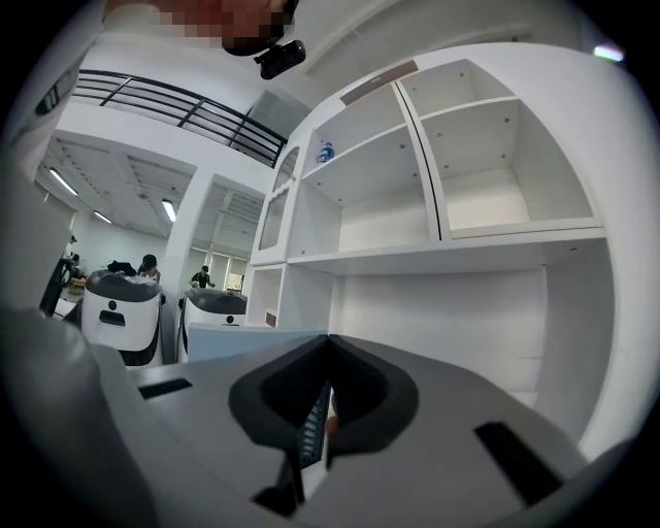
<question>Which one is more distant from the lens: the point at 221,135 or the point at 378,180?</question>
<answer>point at 221,135</answer>
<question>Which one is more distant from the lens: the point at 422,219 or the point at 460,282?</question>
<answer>point at 422,219</answer>
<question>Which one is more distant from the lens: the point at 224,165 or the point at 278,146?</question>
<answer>point at 278,146</answer>
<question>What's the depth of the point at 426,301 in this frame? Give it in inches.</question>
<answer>16.5</answer>
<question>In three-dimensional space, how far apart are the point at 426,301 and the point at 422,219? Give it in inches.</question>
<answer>10.1</answer>
